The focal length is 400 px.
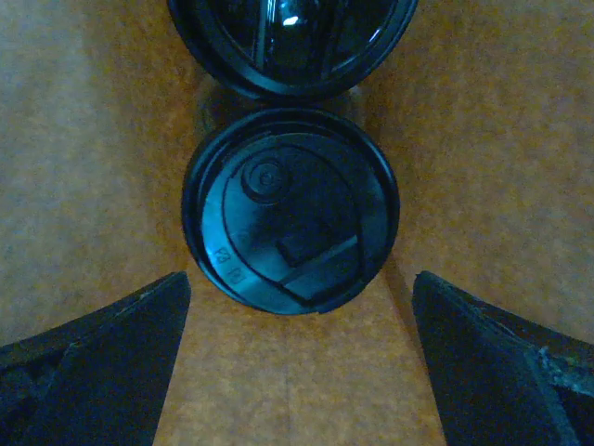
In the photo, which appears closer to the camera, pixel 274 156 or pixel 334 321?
pixel 274 156

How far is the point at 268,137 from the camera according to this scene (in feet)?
0.447

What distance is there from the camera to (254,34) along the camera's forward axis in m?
0.133

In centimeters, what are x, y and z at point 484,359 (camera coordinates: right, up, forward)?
(4.2, -3.0, 8.8)

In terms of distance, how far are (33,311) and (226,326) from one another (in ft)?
0.275

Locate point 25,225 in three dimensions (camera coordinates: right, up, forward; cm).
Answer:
(-7.2, -0.1, 10.7)

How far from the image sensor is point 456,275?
15.3 cm

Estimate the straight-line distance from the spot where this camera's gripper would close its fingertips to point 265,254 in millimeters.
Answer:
15

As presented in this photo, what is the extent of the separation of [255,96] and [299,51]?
2.1 cm

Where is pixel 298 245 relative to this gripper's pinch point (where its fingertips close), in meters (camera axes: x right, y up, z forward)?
(0.000, 0.011, 0.003)

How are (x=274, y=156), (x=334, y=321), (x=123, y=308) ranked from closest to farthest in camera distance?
(x=123, y=308), (x=274, y=156), (x=334, y=321)

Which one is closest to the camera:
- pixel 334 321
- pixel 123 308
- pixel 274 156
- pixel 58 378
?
pixel 58 378

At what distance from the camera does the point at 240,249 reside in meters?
0.151

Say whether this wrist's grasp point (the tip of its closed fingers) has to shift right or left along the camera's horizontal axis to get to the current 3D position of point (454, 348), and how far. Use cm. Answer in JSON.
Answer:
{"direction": "right", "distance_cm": 4.1}

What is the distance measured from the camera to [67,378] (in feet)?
0.240

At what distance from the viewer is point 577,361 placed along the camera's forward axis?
6.2cm

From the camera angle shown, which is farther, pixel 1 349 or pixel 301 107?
pixel 301 107

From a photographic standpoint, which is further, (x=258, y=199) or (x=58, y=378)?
(x=258, y=199)

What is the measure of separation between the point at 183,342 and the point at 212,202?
67mm

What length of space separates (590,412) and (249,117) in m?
0.117

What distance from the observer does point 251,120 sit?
5.36 inches

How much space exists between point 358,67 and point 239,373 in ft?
0.419

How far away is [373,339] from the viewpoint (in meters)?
0.188

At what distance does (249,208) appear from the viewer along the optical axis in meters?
0.146

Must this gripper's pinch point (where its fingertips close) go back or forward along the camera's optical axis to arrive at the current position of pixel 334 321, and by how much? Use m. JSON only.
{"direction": "forward", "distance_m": 0.044}

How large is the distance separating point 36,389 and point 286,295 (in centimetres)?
10.0

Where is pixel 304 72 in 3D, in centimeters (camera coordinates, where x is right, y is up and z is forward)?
(0.3, 5.2, 14.0)
